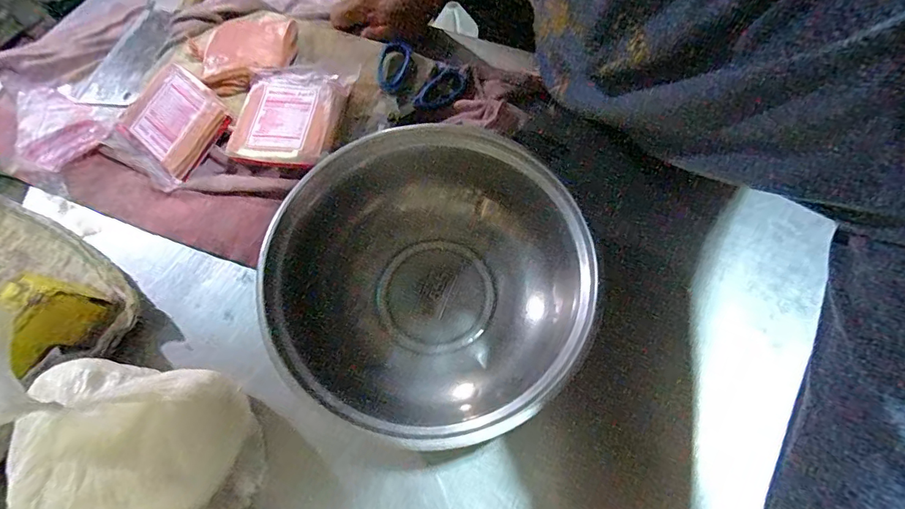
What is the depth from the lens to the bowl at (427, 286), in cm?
41.3
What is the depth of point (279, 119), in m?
0.493
